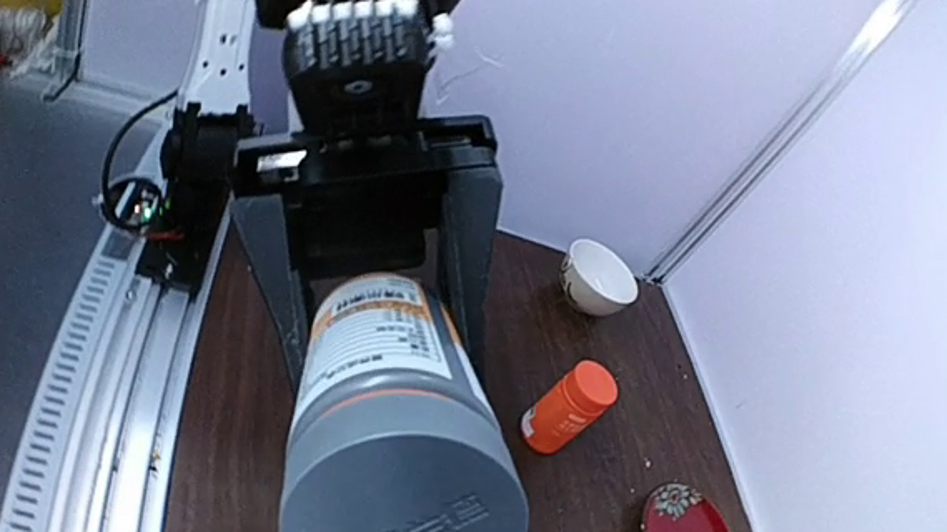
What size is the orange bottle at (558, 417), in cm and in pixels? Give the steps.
True size ~ 11.4 cm
Endpoints: (530, 444), (608, 371)
Size in the image = sqrt((608 - 530)**2 + (444 - 371)**2) = 107 px
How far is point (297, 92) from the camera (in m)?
0.13
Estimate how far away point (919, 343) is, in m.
0.57
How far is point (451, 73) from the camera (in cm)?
68.9
